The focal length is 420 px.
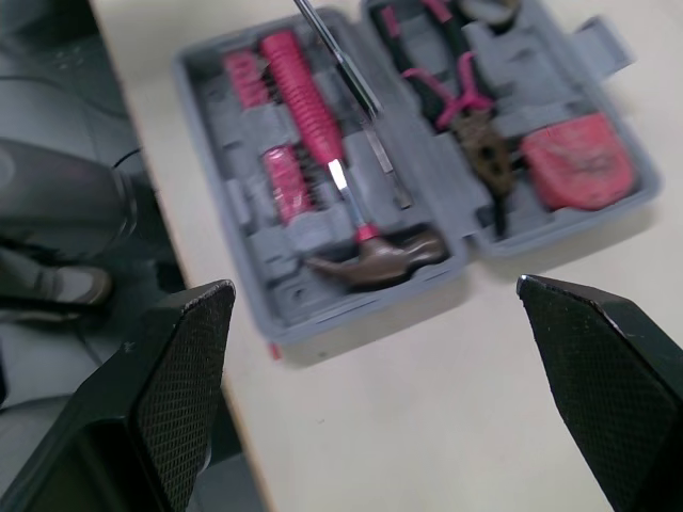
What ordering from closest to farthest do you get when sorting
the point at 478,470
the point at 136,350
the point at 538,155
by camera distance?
the point at 136,350 < the point at 478,470 < the point at 538,155

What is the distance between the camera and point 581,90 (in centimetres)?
26.2

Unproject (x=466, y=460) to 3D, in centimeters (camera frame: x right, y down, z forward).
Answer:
(6.2, 10.3, 20.9)

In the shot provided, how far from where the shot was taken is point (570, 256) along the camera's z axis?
240 millimetres

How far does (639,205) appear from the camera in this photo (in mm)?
235

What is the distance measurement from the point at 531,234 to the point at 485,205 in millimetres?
30

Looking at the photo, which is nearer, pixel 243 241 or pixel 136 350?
pixel 136 350

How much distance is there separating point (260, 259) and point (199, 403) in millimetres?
158

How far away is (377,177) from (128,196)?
30.8cm

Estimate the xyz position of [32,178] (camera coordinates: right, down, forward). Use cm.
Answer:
(-26.3, -6.7, 34.8)

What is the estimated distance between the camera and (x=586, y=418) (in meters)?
0.076

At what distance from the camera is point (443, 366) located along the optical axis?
223 mm

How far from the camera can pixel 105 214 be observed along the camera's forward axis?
1.334 feet

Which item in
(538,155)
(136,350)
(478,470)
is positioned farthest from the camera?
(538,155)

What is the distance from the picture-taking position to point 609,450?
0.070m

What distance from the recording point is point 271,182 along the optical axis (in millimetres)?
241

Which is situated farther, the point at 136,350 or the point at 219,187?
the point at 219,187

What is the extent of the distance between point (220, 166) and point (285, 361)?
121mm

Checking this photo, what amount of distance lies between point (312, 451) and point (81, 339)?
2.754ft

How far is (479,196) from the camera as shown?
239mm

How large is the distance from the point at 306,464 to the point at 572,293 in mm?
173

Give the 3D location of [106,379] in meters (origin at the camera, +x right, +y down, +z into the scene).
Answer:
(-0.035, 0.018, 0.061)

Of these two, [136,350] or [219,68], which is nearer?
[136,350]
